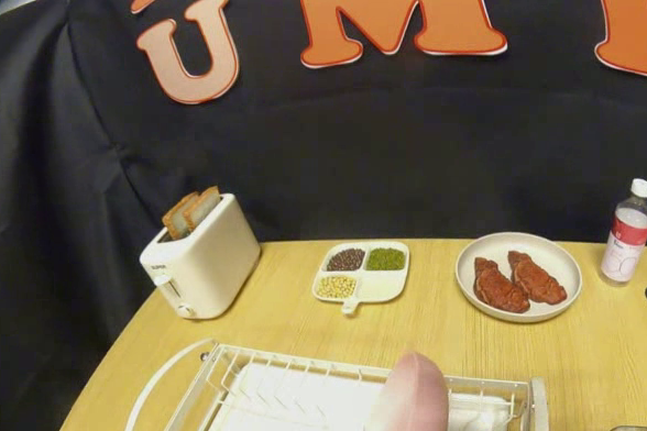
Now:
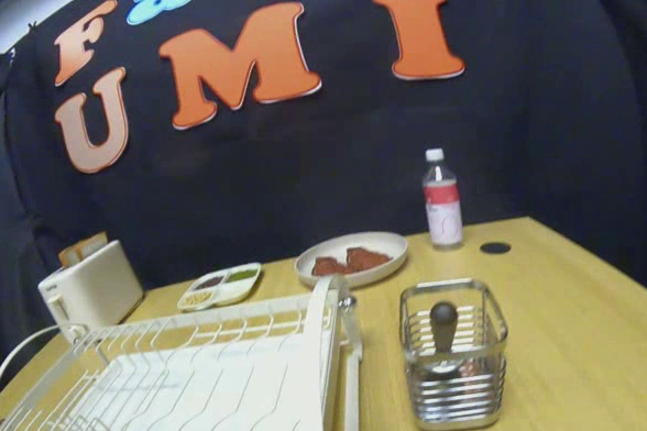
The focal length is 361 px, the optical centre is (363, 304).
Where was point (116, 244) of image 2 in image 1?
[230, 200]
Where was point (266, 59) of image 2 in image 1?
[434, 2]
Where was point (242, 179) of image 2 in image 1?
[394, 140]
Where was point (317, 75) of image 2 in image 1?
[502, 34]
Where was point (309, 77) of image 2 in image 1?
[492, 34]
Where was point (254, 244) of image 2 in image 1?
[398, 211]
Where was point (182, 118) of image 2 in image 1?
[314, 55]
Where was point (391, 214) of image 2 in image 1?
[560, 213]
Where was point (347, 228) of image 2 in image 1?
[510, 220]
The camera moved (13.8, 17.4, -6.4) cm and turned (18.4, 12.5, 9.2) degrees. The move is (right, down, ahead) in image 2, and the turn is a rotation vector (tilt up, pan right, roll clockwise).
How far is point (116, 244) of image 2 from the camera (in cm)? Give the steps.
Match in image 1: (230, 200)
Lens distortion: too large to triangulate
Depth by eye ≈ 60.7 cm
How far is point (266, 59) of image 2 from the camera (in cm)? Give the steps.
Match in image 1: (434, 2)
Lens distortion: too large to triangulate
Depth by eye ≈ 53.9 cm
